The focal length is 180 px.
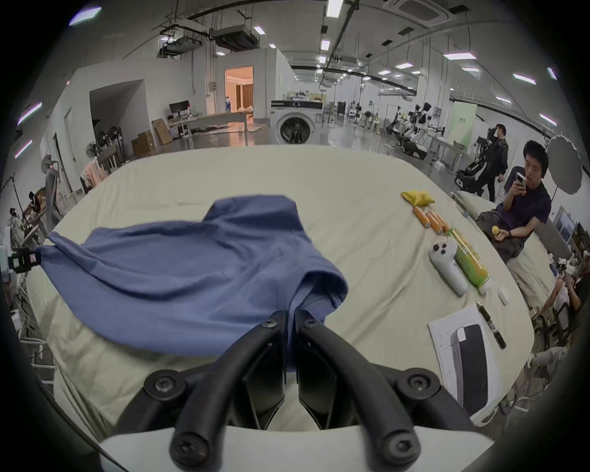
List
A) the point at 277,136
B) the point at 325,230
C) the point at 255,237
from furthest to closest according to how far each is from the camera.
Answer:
the point at 277,136 → the point at 325,230 → the point at 255,237

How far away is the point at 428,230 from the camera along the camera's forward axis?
37.8 centimetres

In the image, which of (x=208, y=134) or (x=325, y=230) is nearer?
(x=325, y=230)

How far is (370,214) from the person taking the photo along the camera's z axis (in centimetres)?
40.9

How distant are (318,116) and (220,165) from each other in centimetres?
156.6

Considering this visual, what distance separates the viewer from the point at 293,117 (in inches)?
65.89

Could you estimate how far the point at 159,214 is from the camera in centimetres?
37.8

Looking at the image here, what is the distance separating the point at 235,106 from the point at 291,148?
289.08 inches

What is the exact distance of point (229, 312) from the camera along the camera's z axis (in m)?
0.150

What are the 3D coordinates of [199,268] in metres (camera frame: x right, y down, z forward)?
(-0.152, 0.051, 0.251)

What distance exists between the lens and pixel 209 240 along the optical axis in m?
0.290

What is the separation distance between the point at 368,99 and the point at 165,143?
7653 millimetres

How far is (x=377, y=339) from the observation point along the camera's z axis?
200 millimetres

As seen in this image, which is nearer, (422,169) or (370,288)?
(370,288)

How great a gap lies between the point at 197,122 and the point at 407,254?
225.3 centimetres

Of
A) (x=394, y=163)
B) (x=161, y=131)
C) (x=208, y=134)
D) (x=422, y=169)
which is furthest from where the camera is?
(x=208, y=134)

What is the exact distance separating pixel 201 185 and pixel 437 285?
67.0cm

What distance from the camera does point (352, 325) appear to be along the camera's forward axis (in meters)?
0.218

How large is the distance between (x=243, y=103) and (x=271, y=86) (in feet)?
5.187

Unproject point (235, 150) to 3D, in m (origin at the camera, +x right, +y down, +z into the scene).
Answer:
(-0.297, -0.427, 0.775)

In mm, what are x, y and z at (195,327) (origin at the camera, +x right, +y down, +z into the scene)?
(-94, 85, 133)

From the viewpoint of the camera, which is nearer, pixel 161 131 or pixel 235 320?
pixel 235 320

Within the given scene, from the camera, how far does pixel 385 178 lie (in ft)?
1.971
